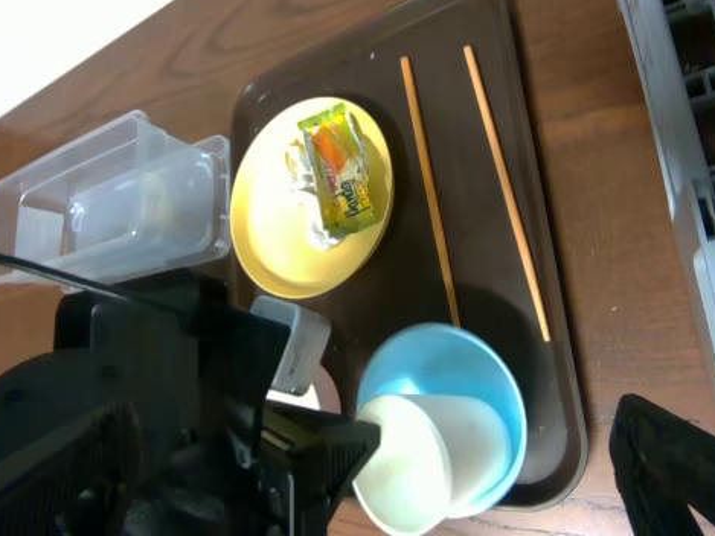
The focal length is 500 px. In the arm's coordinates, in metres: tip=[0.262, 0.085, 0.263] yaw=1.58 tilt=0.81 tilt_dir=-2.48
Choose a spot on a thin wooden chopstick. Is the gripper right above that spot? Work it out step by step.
Thin wooden chopstick: pixel (470, 54)
Where the gripper would land: (594, 380)
Offset right in the image: about -0.070 m
Offset up in the image: about 0.253 m
Image right, in the arm's axes = (cos(yaw), sin(yaw)) = (cos(1.58), sin(1.58)) = (-0.009, 1.000)
Image up, in the arm's axes = (-sin(yaw), cos(yaw)) = (-1.000, -0.009)
Move = offset right * image right + offset up * image up = -0.070 * (-0.009, 1.000) + 0.253 * (-1.000, -0.009) = (-0.252, -0.072) m
New position = tip + move = (0.262, 0.085) + (-0.252, -0.072) = (0.010, 0.013) m
Distance to move = sqrt((-0.252)^2 + (-0.072)^2) = 0.262 m
Lined up (within 0.02 m)? 0.262 >= 0.02, so no
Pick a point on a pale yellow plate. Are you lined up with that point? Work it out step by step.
Pale yellow plate: pixel (298, 270)
Where the gripper would land: (594, 380)
Offset right in the image: about -0.245 m
Offset up in the image: about 0.093 m
Image right, in the arm's axes = (cos(yaw), sin(yaw)) = (cos(1.58), sin(1.58)) = (-0.009, 1.000)
Image up, in the arm's axes = (-sin(yaw), cos(yaw)) = (-1.000, -0.009)
Move = offset right * image right + offset up * image up = -0.245 * (-0.009, 1.000) + 0.093 * (-1.000, -0.009) = (-0.091, -0.246) m
New position = tip + move = (0.262, 0.085) + (-0.091, -0.246) = (0.171, -0.161) m
Distance to move = sqrt((-0.091)^2 + (-0.246)^2) = 0.262 m
Lined up (within 0.02 m)? 0.262 >= 0.02, so no
